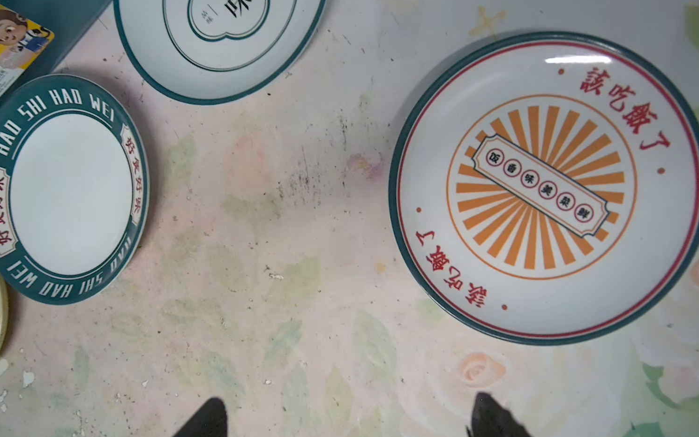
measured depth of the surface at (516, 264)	22.0 centimeters
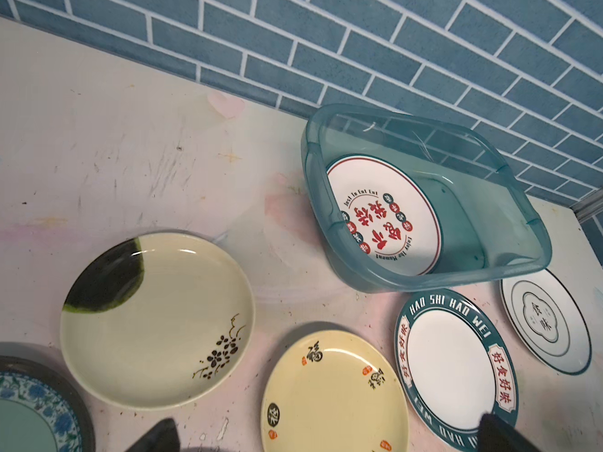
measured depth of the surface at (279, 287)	34.3 centimeters
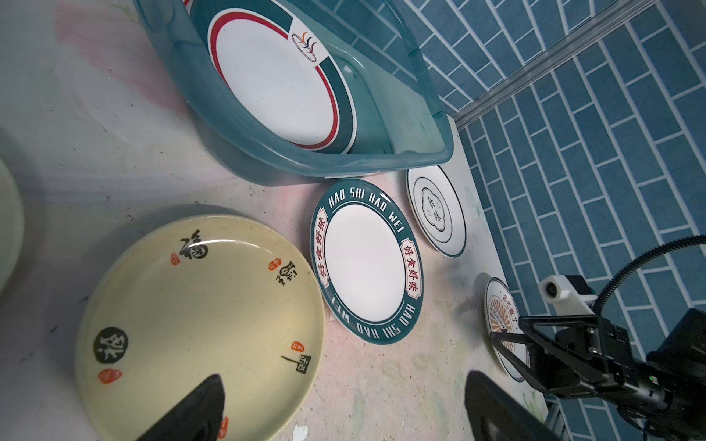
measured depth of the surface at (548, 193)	60.6 centimeters
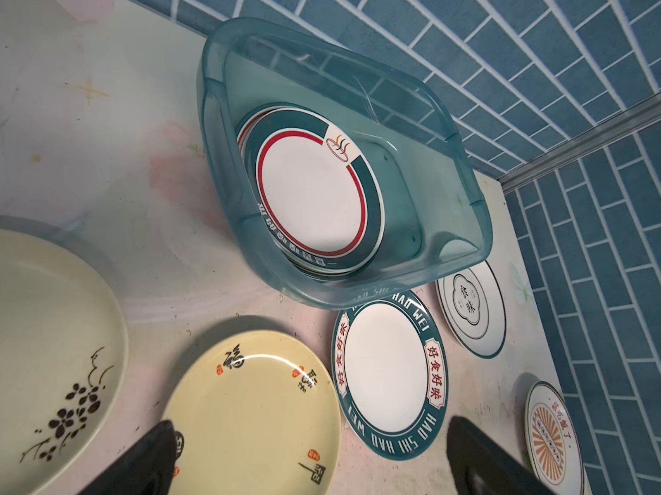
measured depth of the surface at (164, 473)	7.3 centimeters
